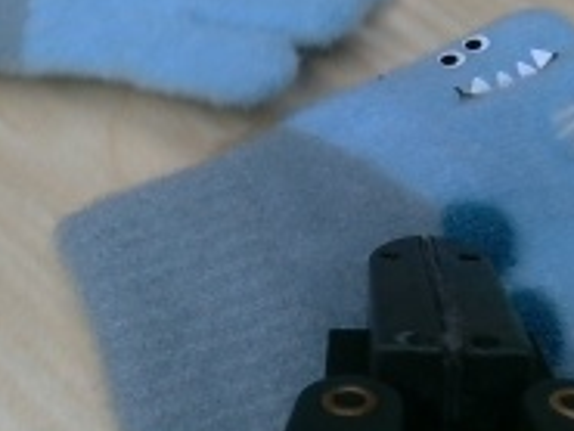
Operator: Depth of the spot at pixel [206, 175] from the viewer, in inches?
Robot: around 5.1 inches
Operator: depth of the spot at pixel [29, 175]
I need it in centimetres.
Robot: around 14.1 centimetres
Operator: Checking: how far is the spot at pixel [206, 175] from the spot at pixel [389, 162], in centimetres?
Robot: around 3.8 centimetres
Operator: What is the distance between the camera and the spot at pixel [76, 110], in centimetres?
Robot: around 14.6 centimetres
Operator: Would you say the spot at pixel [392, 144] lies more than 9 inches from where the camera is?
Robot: no
